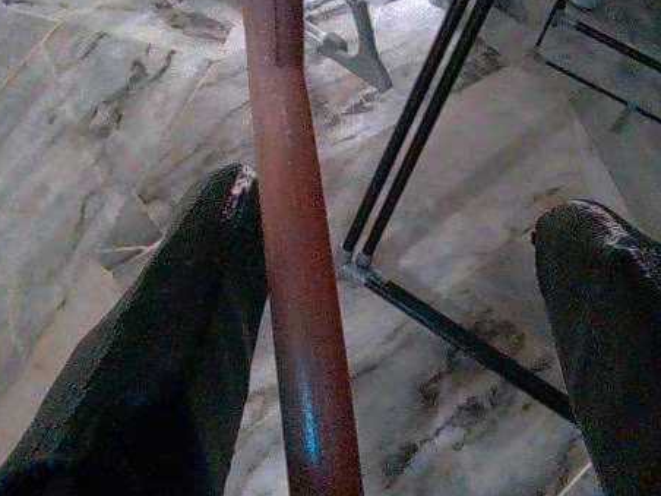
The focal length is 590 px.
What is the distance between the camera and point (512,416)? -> about 81.8 centimetres
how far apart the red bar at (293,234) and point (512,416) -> about 81.6 centimetres
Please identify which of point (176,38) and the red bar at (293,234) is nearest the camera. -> the red bar at (293,234)
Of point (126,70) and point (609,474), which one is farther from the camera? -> point (126,70)
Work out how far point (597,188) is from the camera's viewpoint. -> about 100.8 centimetres
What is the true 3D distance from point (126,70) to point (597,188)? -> about 86.3 centimetres
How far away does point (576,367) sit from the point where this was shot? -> about 8.6 centimetres
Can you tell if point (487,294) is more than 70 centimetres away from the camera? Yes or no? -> yes
